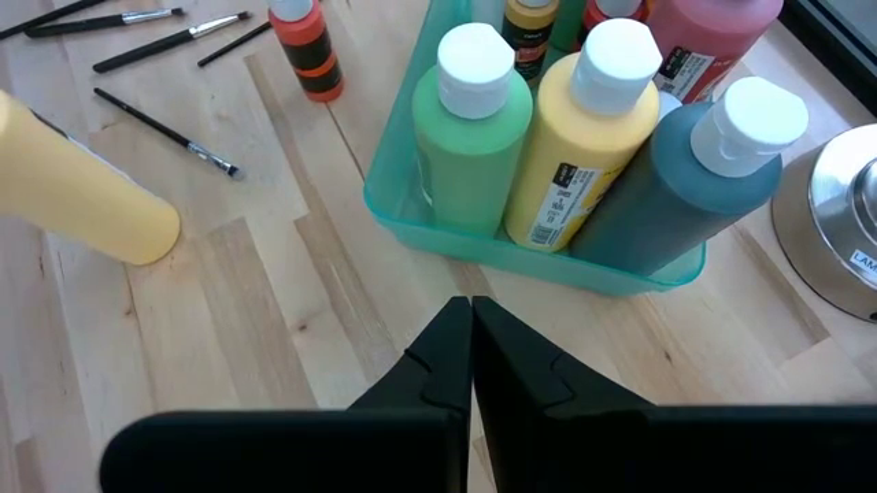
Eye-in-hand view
width check, the yellow bottle @ (598, 102) vs 0.1 m: is it wider
1: Yes 2: No
-> 2
the green bottle @ (473, 100), width
1: 0.046 m 2: 0.026 m 3: 0.015 m
-> 1
Pick the farther one: the green bottle @ (473, 100) or the red paint bottle @ (296, 19).
1: the green bottle 2: the red paint bottle
-> 2
The translucent green tray and the yellow bottle @ (598, 102): which is further from the camera?
1: the yellow bottle 2: the translucent green tray
-> 2
